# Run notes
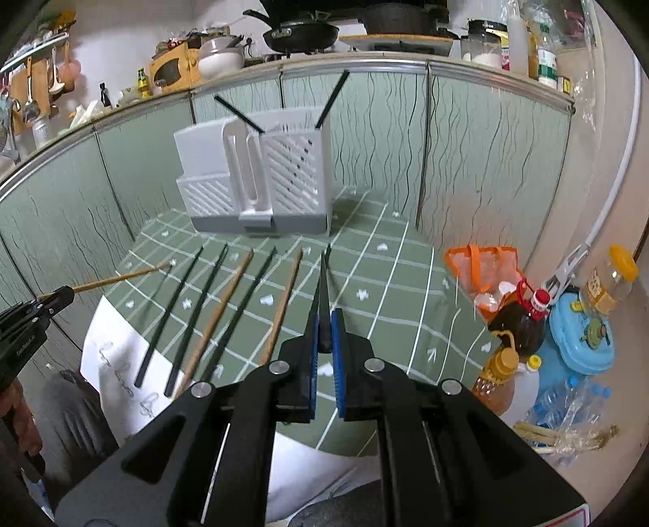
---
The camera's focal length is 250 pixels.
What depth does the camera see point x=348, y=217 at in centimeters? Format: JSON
{"estimate_cm": 41.9}
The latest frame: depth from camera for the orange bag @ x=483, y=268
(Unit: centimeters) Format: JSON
{"estimate_cm": 58.9}
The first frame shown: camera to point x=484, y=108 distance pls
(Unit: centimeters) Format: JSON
{"estimate_cm": 45.6}
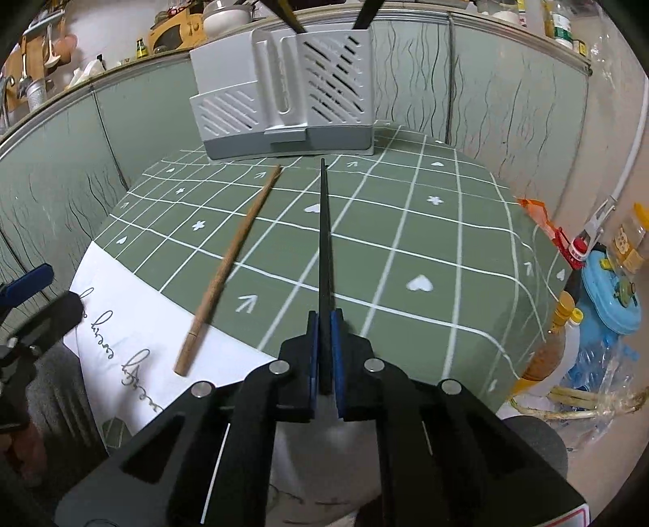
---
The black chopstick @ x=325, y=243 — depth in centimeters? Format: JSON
{"estimate_cm": 17.4}
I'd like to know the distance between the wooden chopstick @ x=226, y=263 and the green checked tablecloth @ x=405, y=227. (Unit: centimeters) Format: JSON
{"estimate_cm": 13.8}
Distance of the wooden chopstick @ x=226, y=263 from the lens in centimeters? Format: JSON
{"estimate_cm": 17.0}
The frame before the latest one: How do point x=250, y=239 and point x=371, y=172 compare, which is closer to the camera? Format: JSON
{"estimate": "point x=250, y=239"}
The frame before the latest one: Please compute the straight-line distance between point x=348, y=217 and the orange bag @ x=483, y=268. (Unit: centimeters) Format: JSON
{"estimate_cm": 44.7}
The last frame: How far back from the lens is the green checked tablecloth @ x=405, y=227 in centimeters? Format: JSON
{"estimate_cm": 18.6}
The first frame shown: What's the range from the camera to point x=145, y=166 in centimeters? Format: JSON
{"estimate_cm": 70.9}
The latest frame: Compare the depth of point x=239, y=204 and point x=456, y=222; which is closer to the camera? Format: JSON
{"estimate": "point x=456, y=222"}
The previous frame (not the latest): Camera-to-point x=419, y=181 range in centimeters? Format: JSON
{"estimate_cm": 67.7}
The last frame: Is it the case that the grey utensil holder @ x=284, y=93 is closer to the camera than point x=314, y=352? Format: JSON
{"estimate": false}
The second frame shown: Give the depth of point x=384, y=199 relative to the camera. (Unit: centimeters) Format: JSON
{"estimate_cm": 21.5}
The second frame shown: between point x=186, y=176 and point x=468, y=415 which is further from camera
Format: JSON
{"estimate": "point x=186, y=176"}
